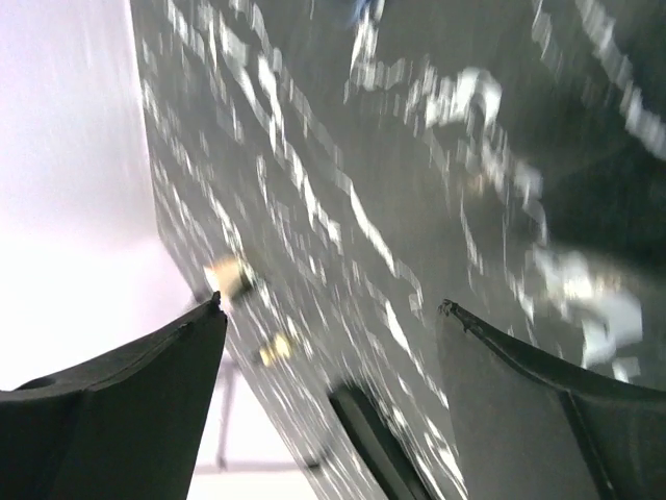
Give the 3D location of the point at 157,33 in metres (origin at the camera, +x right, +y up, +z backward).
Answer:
(-0.148, 0.185, -0.340)

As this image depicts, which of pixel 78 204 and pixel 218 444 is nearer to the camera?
pixel 78 204

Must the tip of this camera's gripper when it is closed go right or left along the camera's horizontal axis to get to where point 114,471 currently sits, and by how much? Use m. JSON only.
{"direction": "left", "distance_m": 0.038}

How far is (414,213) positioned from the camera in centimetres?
18.3

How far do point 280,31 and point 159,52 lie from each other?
8.36 inches

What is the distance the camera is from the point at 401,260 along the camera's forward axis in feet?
0.688

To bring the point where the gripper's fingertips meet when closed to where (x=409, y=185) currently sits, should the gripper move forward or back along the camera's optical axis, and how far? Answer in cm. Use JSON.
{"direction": "forward", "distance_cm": 2.9}

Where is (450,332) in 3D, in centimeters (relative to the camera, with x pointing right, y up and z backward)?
(3.7, -2.5, -12.9)

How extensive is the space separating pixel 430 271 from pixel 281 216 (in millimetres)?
147

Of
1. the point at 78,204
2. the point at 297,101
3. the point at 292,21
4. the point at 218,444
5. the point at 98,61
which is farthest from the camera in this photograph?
the point at 218,444

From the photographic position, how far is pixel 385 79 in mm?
160

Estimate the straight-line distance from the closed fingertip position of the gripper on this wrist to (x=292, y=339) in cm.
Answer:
30.0

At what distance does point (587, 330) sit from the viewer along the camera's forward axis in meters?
0.140

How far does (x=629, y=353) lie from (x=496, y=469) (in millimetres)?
72

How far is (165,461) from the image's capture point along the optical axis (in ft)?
0.312

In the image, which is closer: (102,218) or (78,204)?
(78,204)

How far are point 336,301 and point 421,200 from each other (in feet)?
0.462

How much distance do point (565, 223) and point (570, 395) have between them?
78 mm

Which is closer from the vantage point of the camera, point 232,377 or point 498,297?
point 498,297

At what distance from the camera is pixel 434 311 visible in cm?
20.7

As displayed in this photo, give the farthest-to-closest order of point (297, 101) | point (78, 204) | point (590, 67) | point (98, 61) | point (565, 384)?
1. point (78, 204)
2. point (98, 61)
3. point (297, 101)
4. point (590, 67)
5. point (565, 384)

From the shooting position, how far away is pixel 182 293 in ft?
2.988

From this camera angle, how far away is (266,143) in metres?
0.271

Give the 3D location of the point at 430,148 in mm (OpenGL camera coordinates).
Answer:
(38, 41, -158)

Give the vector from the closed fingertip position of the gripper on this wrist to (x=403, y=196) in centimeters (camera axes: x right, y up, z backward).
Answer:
(3.3, 4.6, -3.6)

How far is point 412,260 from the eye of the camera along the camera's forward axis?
20.2 cm

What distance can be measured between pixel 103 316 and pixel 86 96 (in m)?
0.503
